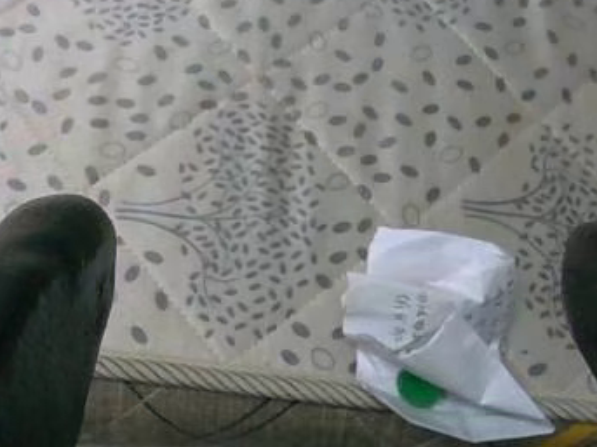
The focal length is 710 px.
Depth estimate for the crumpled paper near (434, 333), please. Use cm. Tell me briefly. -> Looks like 29.0 centimetres.
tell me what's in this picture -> a crumpled white piece with some printing and a green dot lies on a pale quilted surface with a leafy tree pattern, with dark gripper fingers at either side.
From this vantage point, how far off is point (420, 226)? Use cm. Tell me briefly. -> Roughly 33.6 centimetres.
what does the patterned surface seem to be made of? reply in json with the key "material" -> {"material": "fabric"}
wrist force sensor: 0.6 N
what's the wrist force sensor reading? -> 0.6 N
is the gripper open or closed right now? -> the gripper is open, with its two dark fingers well apart.
